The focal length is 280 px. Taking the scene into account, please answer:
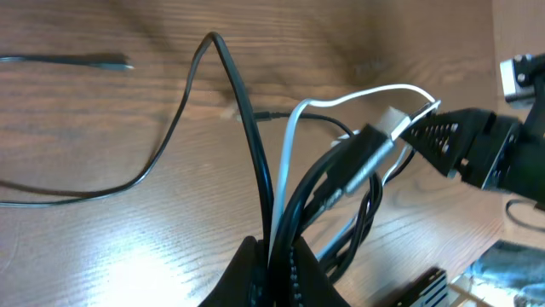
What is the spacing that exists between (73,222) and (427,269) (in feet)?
2.06

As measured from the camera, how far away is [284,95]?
37.1cm

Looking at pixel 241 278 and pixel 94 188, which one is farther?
pixel 94 188

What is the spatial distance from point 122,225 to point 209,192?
94 millimetres

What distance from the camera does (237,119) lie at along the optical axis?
336 mm

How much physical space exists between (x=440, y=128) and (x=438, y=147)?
19 millimetres

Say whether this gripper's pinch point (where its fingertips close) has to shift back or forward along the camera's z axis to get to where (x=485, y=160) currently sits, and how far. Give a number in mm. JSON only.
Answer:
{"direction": "forward", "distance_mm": 136}

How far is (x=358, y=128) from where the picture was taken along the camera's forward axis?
1.474ft

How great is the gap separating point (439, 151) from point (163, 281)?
311 mm

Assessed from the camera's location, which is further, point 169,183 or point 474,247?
point 474,247

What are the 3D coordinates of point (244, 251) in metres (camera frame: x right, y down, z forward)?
(-0.009, 0.028, 0.080)

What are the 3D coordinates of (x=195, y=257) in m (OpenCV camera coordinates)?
(-0.090, 0.118, 0.315)

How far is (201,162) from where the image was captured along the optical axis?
1.030 feet

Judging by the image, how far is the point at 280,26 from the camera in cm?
36.4

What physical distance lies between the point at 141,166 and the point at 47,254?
10.8cm

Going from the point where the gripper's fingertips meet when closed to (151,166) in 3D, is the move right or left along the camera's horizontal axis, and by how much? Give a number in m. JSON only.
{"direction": "left", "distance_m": 0.126}

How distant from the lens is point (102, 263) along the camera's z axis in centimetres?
26.6

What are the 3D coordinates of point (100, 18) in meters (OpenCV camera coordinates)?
(-0.164, -0.128, 0.258)

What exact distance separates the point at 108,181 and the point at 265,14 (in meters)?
0.27

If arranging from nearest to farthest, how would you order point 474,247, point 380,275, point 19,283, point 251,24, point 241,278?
point 241,278 < point 19,283 < point 251,24 < point 380,275 < point 474,247

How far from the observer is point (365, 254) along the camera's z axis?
470 millimetres

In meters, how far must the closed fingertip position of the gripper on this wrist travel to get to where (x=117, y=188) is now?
0.23

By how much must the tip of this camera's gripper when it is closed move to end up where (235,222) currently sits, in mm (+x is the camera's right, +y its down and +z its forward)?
(-47, 50, 245)

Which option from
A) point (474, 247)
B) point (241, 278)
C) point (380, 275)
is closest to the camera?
point (241, 278)

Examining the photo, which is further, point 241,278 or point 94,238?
point 94,238

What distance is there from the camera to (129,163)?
0.28 meters

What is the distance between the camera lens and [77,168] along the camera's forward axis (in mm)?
253
